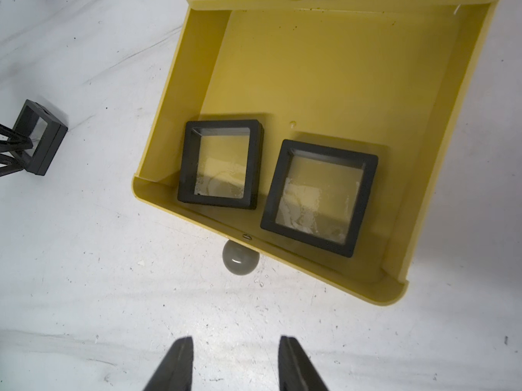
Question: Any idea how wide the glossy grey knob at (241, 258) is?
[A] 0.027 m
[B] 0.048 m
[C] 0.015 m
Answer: [A] 0.027 m

